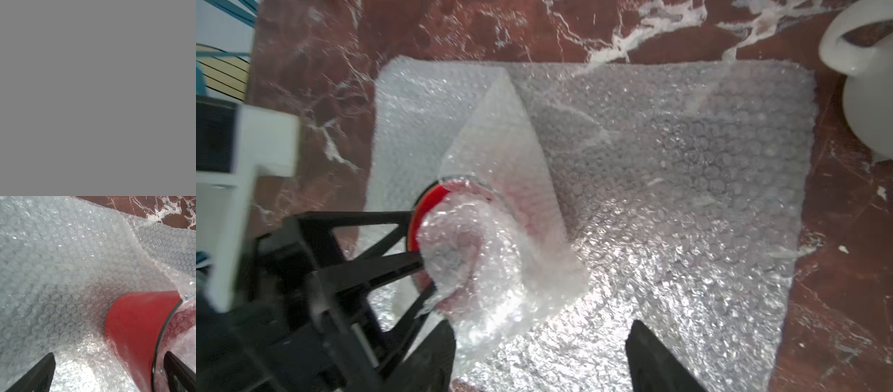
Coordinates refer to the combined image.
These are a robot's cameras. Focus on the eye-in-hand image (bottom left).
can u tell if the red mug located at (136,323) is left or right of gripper Hmm, right.
